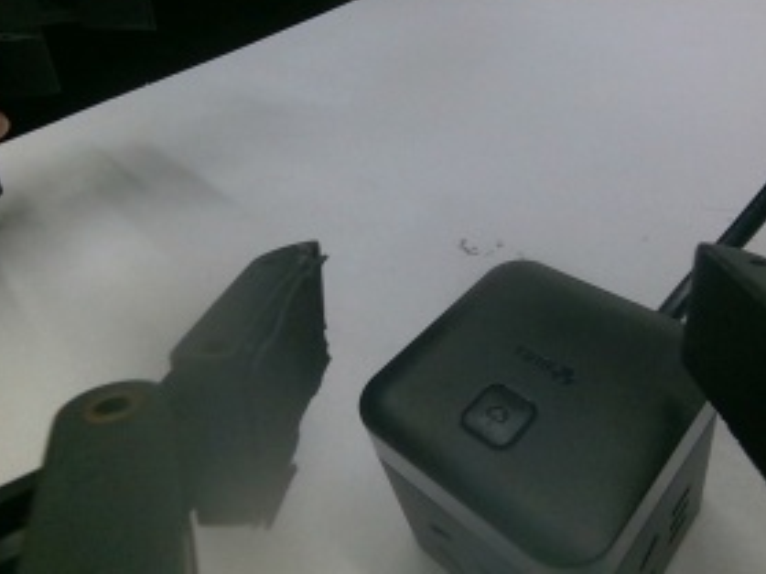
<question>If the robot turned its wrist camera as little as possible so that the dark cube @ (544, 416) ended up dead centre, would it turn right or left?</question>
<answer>right</answer>
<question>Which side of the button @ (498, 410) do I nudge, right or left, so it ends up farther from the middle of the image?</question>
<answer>left</answer>
